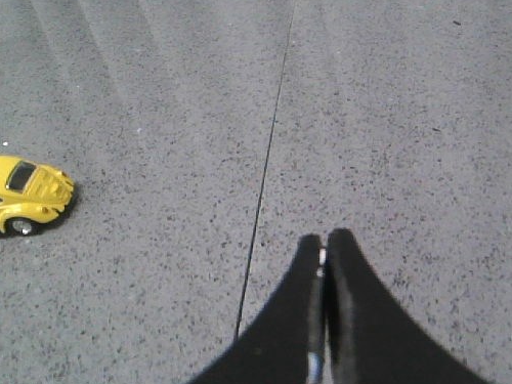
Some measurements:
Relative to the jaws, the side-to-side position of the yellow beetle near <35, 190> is 18.5 cm left.
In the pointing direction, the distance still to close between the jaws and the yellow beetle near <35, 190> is 18.7 cm.
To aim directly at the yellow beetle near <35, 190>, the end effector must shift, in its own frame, down.
